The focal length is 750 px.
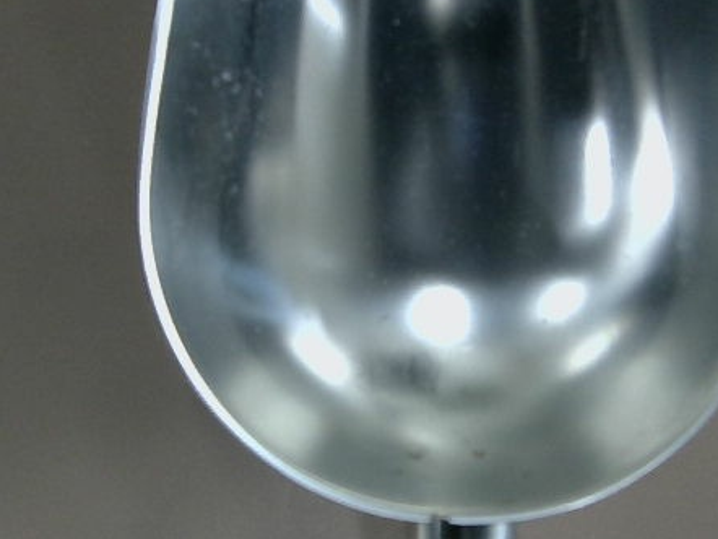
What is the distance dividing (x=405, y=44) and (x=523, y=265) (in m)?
0.048

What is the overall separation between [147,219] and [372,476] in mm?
57

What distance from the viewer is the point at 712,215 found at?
14.0 cm

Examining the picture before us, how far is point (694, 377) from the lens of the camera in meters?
0.134

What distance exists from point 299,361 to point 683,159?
8.2cm

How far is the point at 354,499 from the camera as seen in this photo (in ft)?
0.393

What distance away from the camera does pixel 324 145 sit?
0.462 feet

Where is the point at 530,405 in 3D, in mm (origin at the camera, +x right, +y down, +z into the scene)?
(31, 24, 135)

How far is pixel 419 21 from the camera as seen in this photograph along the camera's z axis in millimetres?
140

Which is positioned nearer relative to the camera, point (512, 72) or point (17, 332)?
point (512, 72)

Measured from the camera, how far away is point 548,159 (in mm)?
141

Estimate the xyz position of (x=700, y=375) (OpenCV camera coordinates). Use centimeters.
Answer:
(6.1, 1.9, 13.4)

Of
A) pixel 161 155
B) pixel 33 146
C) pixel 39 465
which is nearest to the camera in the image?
pixel 161 155

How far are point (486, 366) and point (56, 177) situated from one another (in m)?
0.096

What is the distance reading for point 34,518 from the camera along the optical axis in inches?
7.26

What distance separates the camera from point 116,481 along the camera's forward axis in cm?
18.1

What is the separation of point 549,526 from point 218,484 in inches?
3.19

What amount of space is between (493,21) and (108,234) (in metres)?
0.091

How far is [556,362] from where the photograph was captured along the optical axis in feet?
0.454

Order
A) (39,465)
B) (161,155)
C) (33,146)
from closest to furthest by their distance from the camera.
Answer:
(161,155)
(33,146)
(39,465)

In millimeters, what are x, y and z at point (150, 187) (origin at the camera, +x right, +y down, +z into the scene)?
(-36, -14, 129)

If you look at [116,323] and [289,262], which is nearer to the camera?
[289,262]
